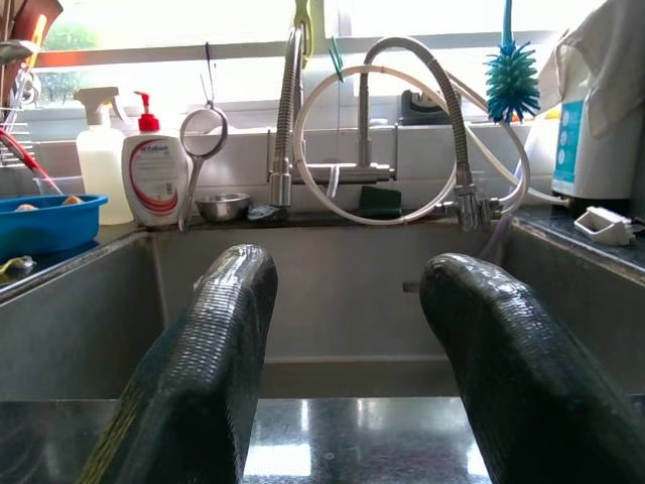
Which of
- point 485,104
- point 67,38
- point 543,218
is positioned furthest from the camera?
point 67,38

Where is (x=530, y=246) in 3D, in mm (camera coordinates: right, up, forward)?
(257, -9, 504)

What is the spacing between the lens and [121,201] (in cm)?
61.3

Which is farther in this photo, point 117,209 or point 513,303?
point 117,209

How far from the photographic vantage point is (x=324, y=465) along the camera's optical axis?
14.5 centimetres

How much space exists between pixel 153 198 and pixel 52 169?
0.650ft

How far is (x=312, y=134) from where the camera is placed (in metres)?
0.62

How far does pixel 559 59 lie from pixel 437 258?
539 mm

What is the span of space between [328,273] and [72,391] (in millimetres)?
346

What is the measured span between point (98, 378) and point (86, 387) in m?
0.02

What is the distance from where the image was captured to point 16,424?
0.569ft

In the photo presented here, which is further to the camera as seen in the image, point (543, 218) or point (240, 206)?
point (240, 206)

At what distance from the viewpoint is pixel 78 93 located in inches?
23.86

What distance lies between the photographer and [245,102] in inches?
26.64

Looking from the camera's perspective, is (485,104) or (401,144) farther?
(401,144)

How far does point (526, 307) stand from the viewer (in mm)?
68

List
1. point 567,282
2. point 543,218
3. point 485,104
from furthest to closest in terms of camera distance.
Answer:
point 543,218, point 485,104, point 567,282

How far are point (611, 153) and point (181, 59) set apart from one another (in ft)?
1.99

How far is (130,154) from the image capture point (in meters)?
0.58

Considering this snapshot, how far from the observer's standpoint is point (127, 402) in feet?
0.19

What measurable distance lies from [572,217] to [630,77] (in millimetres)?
169

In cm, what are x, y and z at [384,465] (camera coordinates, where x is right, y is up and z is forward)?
(2.1, -8.1, 14.4)

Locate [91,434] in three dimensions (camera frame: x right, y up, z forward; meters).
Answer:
(-0.097, -0.080, 0.165)
